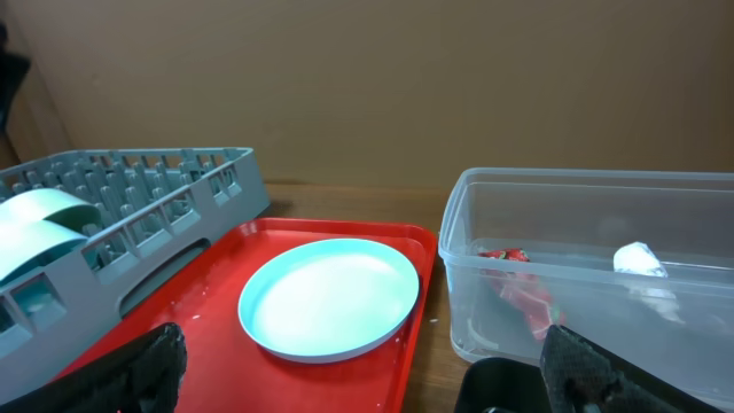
Is the plate at 327,298 left or right of the gripper, and by how much, in cm? Number only. Use signs: + is right.
=> -4.0
What distance along the pointing axis separates the jaws from the plate at 327,298, in cm? Number only.
=> 24.6
